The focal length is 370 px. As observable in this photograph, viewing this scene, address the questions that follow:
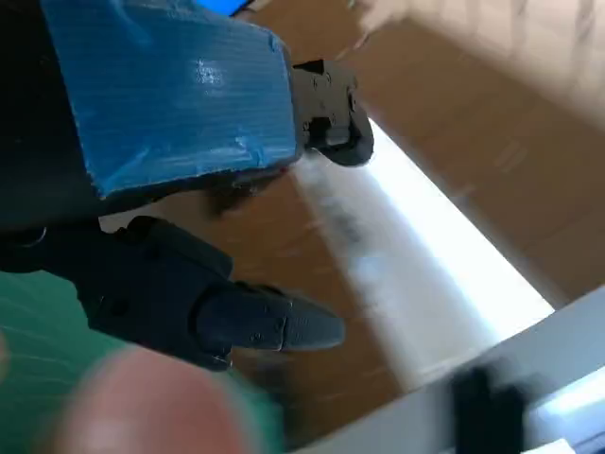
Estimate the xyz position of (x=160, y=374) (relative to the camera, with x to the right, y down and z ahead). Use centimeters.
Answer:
(-13.9, 14.3, 36.4)

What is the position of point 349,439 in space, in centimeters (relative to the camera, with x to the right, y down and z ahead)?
(12.6, 55.0, 96.5)

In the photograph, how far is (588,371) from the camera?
0.79 m

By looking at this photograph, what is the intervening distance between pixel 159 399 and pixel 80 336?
0.361 ft

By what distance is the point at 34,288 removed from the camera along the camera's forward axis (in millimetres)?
370

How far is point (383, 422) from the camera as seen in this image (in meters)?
0.94

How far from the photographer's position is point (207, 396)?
1.290ft

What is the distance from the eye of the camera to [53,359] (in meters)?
0.35

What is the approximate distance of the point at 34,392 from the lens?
0.31m

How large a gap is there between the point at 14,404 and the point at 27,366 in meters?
0.04

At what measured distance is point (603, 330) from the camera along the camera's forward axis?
819 millimetres

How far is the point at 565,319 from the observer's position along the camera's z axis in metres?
0.87

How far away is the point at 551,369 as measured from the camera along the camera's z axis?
0.82 meters

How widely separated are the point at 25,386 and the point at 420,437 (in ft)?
2.81

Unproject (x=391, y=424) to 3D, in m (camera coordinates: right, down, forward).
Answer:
(0.229, 0.493, 0.932)

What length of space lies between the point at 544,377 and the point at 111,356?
0.88 meters
